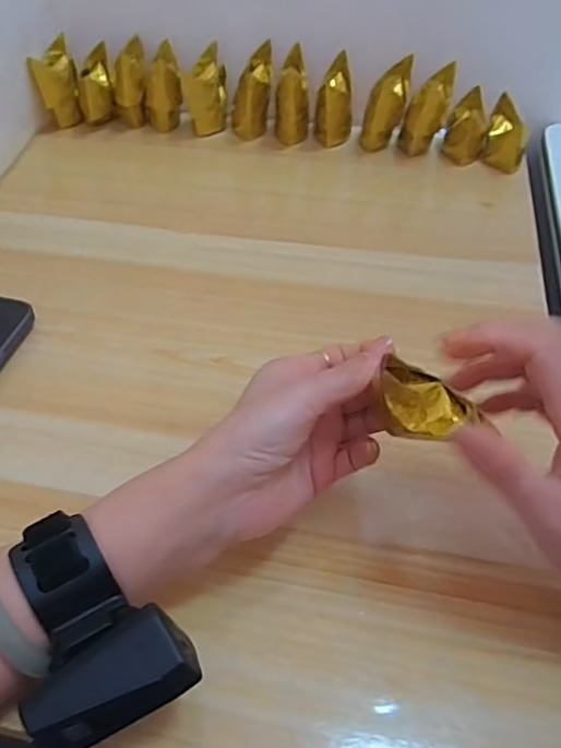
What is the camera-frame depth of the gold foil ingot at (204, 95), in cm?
61.3
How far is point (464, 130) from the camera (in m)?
0.56
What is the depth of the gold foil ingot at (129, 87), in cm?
62.4
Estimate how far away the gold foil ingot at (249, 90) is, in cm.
60.1
